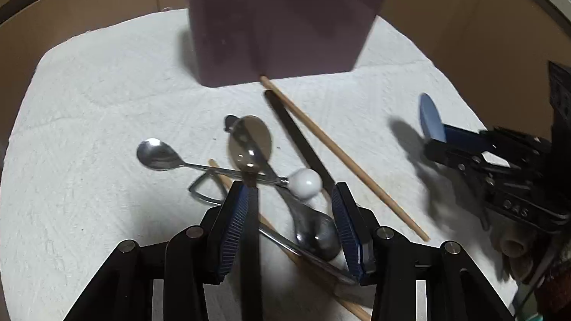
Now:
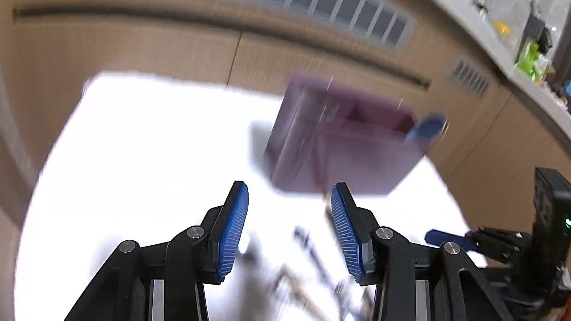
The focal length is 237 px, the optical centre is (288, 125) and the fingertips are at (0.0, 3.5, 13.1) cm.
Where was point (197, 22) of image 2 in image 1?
out of view
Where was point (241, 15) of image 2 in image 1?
out of view
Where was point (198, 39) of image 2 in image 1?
out of view
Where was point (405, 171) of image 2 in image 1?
[364, 30]
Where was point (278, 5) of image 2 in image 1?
out of view
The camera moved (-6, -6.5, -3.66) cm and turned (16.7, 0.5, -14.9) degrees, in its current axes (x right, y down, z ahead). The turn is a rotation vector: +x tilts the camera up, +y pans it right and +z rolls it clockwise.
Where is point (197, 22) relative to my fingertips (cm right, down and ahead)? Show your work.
In image 1: out of view, so can't triangulate
Estimated depth ≈ 28.9 cm
Right of the camera ≈ -12.6 cm
Down from the camera ≈ -14.2 cm
From the fingertips = (right, down, depth) − fingertips = (-12.6, -14.2, 28.9) − (0.0, 3.5, 13.1) = (-12.6, -17.7, 15.8) cm
Would the fingertips close on that exact spot? no
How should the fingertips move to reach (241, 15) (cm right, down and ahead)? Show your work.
In image 1: out of view, so can't triangulate
Estimated depth ≈ 29.6 cm
Right of the camera ≈ -6.5 cm
Down from the camera ≈ -15.1 cm
From the fingertips = (right, down, depth) − fingertips = (-6.5, -15.1, 29.6) − (0.0, 3.5, 13.1) = (-6.5, -18.6, 16.5) cm
Would the fingertips close on that exact spot? no
